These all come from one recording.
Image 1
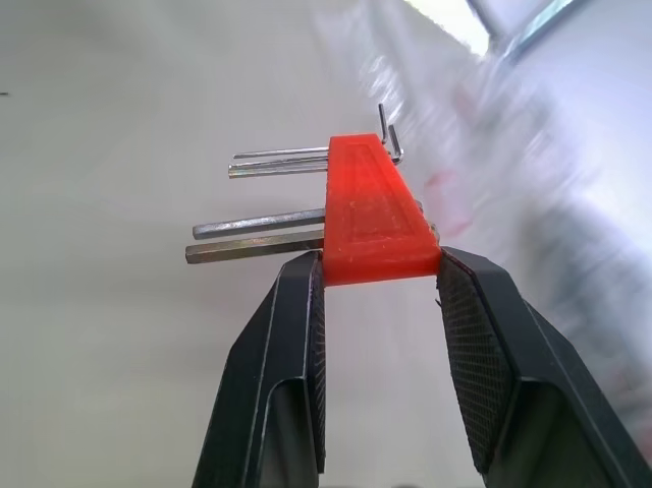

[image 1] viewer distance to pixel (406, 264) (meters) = 0.09
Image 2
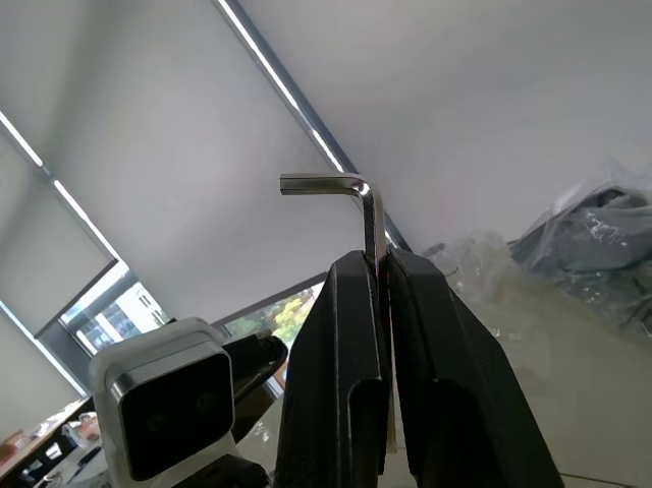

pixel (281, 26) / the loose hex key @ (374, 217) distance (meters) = 0.89
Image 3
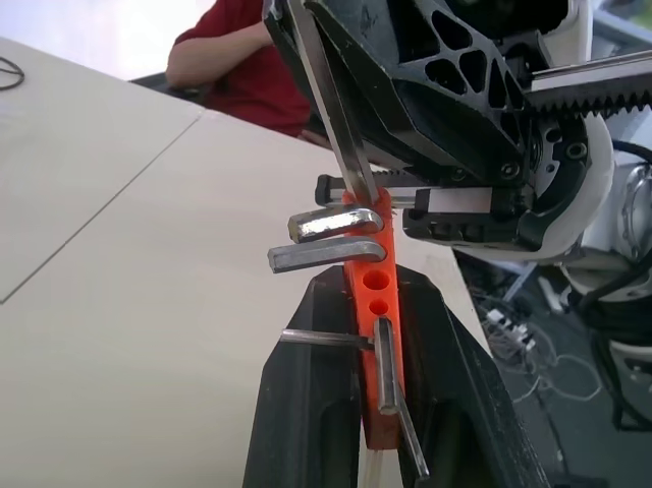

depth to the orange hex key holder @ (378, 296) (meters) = 0.07
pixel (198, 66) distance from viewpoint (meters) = 0.86
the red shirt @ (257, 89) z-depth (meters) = 0.89
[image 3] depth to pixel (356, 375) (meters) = 0.06
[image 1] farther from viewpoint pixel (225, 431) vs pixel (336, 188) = pixel (336, 188)
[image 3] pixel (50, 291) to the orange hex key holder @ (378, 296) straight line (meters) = 0.28
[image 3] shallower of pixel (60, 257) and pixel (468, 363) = pixel (468, 363)
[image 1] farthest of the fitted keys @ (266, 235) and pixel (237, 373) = fitted keys @ (266, 235)
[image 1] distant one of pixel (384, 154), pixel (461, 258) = pixel (384, 154)
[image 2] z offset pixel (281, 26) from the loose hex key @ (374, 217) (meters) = 0.76
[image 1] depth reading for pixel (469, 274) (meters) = 0.08
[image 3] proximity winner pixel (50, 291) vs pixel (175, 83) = pixel (50, 291)
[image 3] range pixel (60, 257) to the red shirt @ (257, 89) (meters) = 0.69
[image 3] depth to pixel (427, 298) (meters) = 0.08
